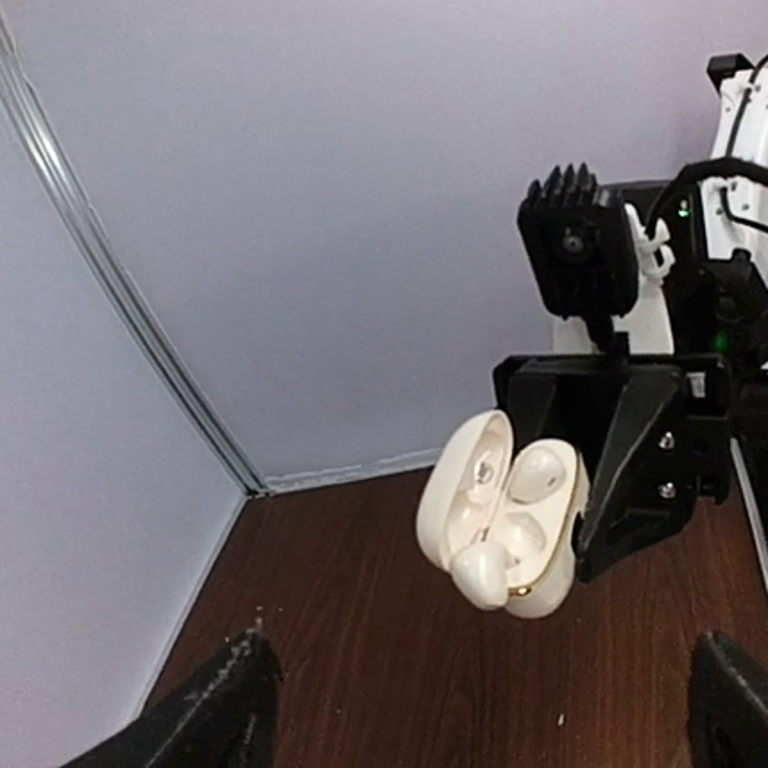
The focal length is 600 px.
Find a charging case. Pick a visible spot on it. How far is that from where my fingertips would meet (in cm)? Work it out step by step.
Where the fingertips would meet: pixel (482, 669), depth ≈ 9.3 cm
Charging case: pixel (498, 516), depth ≈ 16.9 cm
Ahead = object depth - fingertip depth = 16.9 - 9.3 = 7.6 cm
Right of the fingertips ≈ 0.5 cm
Down from the fingertips ≈ -0.7 cm
Straight-line distance = sqrt(ahead^2 + right^2 + down^2) = sqrt(7.6^2 + 0.5^2 + (-0.7)^2) = 7.6 cm
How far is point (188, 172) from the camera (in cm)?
67.6
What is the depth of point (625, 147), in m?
0.60
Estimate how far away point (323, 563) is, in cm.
70.7
